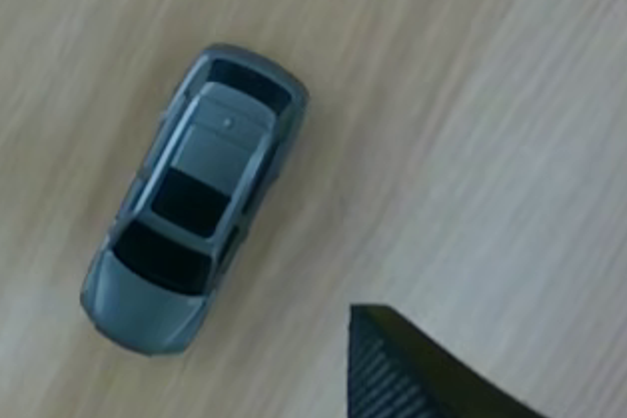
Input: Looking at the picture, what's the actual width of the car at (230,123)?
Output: That'd be about 2.5 centimetres.
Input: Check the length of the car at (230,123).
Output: It's 6.7 centimetres long.
